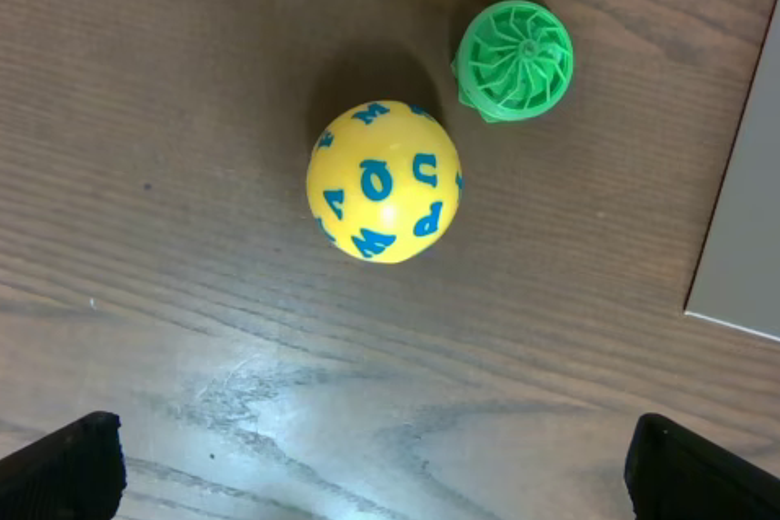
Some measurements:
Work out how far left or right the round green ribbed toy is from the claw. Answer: Right 63 millimeters.
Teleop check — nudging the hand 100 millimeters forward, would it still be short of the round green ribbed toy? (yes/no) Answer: Yes.
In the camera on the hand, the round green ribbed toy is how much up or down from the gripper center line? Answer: Up 48 millimeters.
